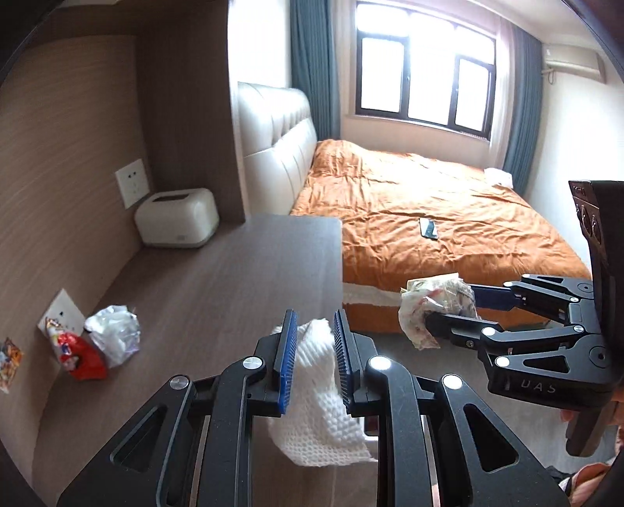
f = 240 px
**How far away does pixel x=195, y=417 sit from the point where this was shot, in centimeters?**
Somewhere near 5.8 cm.

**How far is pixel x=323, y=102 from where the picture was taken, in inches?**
It's 74.7 in away.

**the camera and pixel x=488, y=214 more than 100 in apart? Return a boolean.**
false

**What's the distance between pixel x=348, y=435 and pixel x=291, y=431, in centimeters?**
Roughly 3.4 cm in a straight line.

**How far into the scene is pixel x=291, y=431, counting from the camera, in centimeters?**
Looks like 11.6 cm.

